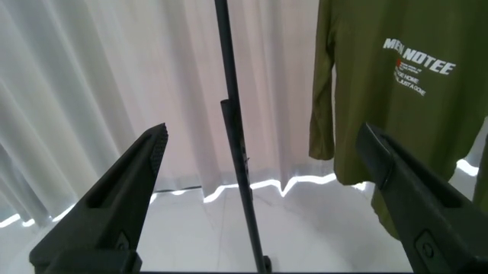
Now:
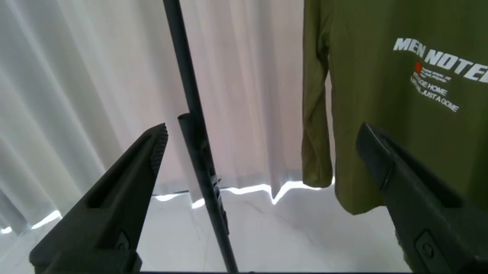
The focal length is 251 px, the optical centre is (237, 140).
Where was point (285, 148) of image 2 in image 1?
[292, 145]
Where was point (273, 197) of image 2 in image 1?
[282, 190]
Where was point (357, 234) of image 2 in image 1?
[360, 223]
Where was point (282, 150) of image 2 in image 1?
[289, 147]
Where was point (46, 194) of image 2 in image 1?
[67, 188]
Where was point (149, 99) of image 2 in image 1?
[169, 98]
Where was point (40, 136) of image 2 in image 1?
[66, 132]
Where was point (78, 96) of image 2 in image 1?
[103, 95]
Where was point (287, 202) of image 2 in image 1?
[294, 194]
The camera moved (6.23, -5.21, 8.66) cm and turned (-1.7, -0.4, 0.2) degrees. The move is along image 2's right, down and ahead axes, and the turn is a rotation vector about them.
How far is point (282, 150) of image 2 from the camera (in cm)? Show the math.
In image 1: (289, 147)
Lens distortion: small
Without the rotation = (289, 147) rotated by (1.7, 0.4, -0.2) degrees = (291, 139)
Shift in y = 139 - 150 = -11 px
Pixels from centre = 139 - 140 = -1 px
Depth = (focal length * move down - pixels from centre * move ahead) / shift = (251 * (-5.21) - (-1) * 8.66) / (-11) = (-1307.71 - (-8.66)) / (-11) = -1299.05 / (-11) = 118.1 cm
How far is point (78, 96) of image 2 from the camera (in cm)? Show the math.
In image 1: (103, 95)
Lens distortion: small
Without the rotation = (103, 95) rotated by (1.7, 0.4, -0.2) degrees = (104, 88)
Shift in x = 104 - 78 = 26 px
Pixels from centre = 104 - 237 = -133 px
Depth = (focal length * move right - pixels from centre * move ahead) / shift = (251 * 6.23 - (-133) * 8.66) / 26 = (1563.73 - (-1151.78)) / 26 = 2715.51 / 26 = 104.4 cm
